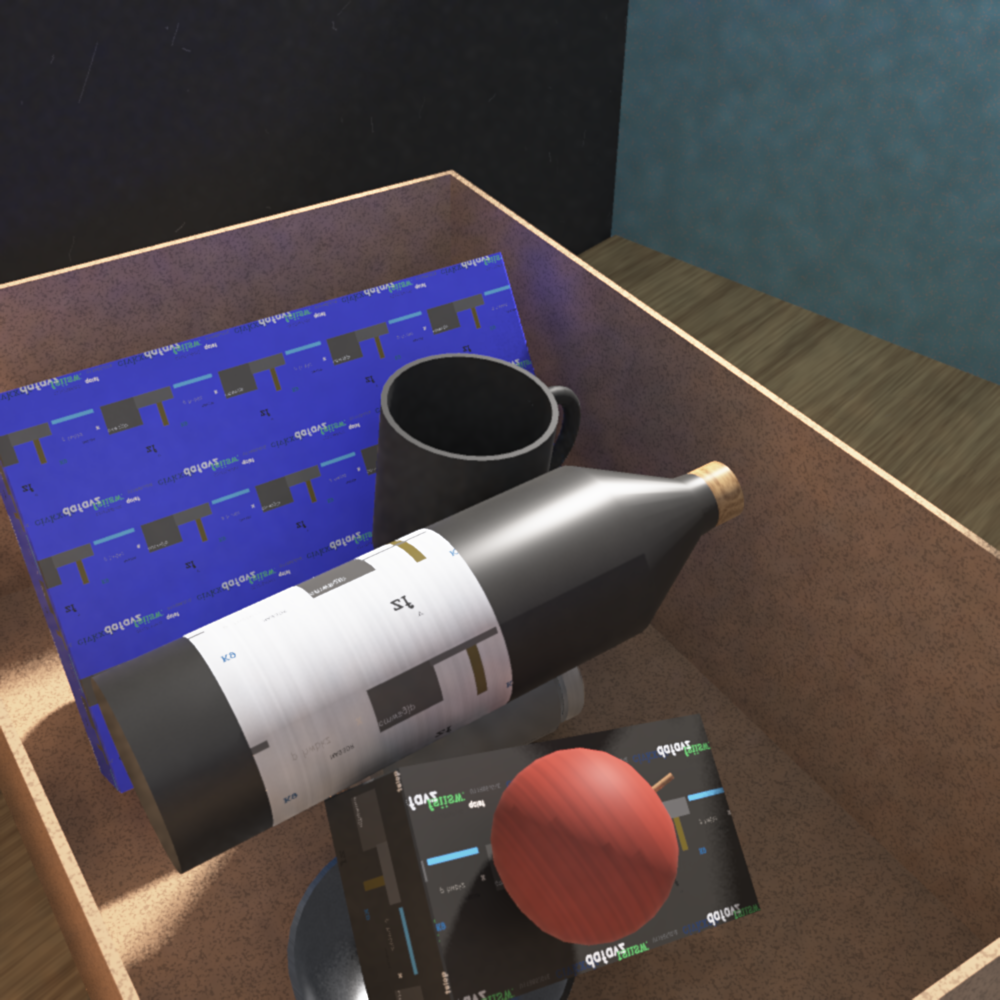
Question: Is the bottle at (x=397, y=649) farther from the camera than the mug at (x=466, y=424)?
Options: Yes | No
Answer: No

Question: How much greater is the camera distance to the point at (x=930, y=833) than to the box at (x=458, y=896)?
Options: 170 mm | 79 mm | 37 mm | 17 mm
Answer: 170 mm

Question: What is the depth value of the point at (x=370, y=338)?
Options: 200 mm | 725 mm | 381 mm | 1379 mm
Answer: 725 mm

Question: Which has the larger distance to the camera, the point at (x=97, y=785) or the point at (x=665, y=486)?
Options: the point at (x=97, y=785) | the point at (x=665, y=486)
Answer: the point at (x=97, y=785)

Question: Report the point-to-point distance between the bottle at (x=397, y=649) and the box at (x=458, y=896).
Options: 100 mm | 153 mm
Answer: 100 mm

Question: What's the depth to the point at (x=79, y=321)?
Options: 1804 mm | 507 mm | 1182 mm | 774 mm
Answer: 774 mm

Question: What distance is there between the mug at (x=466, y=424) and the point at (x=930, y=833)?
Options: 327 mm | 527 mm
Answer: 327 mm

